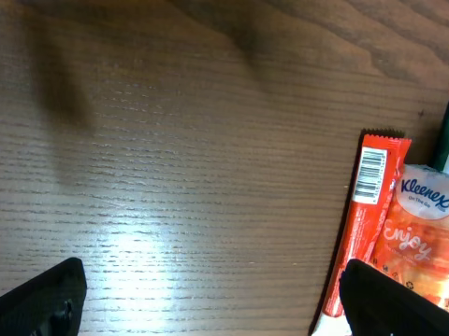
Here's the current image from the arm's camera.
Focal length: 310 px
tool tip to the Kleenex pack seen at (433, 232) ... 13.8cm
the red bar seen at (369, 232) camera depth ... 18.5cm
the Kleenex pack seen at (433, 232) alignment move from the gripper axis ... 12.1cm to the right / 3.1cm down
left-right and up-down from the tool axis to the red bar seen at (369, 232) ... 9.7cm to the right / 4.5cm down
